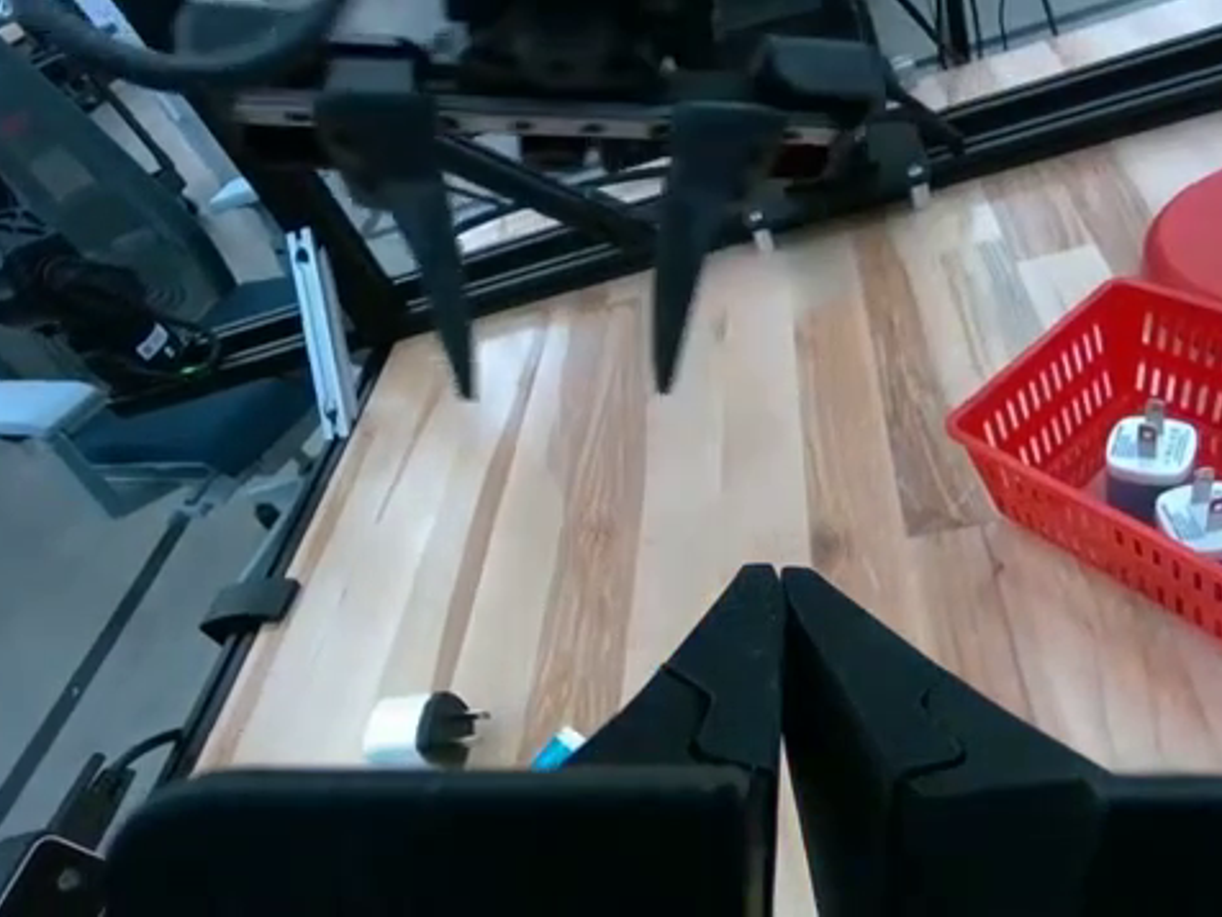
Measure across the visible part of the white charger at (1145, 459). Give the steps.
Actual span ≈ 2.9 cm
Opposite edges: (1112, 433), (1177, 484)
Span in the image = √((1177 - 1112)² + (484 - 433)²) = 83 px
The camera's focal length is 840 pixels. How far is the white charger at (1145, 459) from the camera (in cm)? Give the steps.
Distance = focal length × actual span / span in the image = 840 × 2.9 / 83 = 29.3 cm
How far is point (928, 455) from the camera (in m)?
0.400
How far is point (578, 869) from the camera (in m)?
0.036
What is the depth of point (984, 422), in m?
0.334
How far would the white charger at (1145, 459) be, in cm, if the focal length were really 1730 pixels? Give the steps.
Distance = focal length × actual span / span in the image = 1730 × 2.9 / 83 = 60.4 cm
